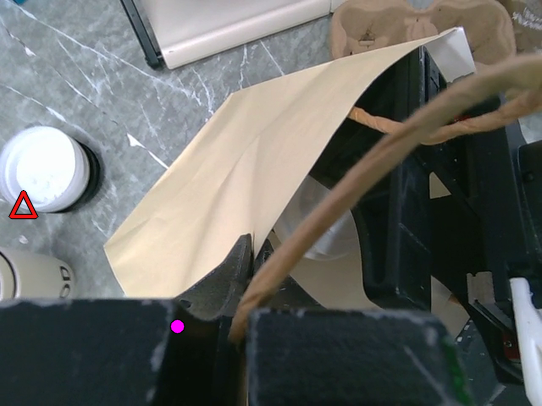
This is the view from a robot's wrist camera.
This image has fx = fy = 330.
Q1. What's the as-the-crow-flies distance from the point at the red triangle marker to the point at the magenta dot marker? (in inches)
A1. The distance is about 16.1 inches.

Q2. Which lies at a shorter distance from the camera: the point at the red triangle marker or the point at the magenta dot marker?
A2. The point at the magenta dot marker, it seems.

